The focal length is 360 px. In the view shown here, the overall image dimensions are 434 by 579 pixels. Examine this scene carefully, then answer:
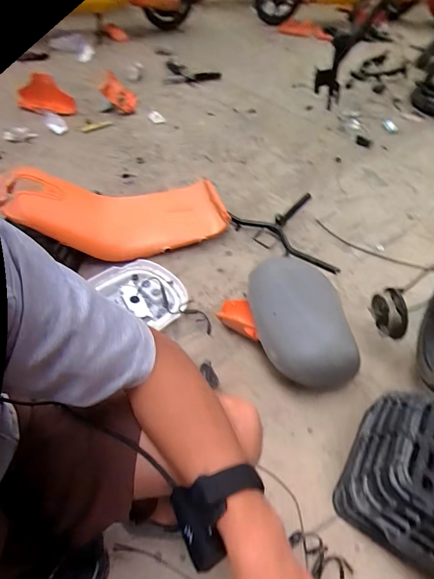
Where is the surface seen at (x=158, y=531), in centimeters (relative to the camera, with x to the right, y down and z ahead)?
(-11.4, 46.9, 70.5)

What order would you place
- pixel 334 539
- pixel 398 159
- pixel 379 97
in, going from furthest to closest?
pixel 379 97, pixel 398 159, pixel 334 539

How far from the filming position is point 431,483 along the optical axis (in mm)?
586

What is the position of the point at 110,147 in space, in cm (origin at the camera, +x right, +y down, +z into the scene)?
(-43.9, -58.5, 149.8)

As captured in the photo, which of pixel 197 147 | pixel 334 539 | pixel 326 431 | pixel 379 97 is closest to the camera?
pixel 334 539

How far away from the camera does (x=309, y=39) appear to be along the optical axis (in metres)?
2.330

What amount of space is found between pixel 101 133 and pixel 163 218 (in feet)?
2.236

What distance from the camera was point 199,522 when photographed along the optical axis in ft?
1.110

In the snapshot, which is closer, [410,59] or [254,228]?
[254,228]

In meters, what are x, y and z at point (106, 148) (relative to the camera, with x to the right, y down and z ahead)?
(-0.458, -0.584, 1.502)

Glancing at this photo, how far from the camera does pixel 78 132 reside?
1536mm

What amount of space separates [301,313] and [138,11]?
2189mm

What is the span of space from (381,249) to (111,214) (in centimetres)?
91.2

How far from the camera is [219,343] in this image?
98.5cm

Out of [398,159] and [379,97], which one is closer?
[398,159]

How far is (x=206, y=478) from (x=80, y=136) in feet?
5.152

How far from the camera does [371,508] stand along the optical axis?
0.644 meters

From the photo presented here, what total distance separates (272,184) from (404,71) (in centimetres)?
136.5

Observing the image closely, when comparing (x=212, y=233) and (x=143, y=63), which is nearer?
(x=212, y=233)

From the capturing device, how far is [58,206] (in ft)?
3.438

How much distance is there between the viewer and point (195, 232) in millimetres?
1137

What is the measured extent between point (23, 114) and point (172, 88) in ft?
2.208

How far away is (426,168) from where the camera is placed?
1700 millimetres
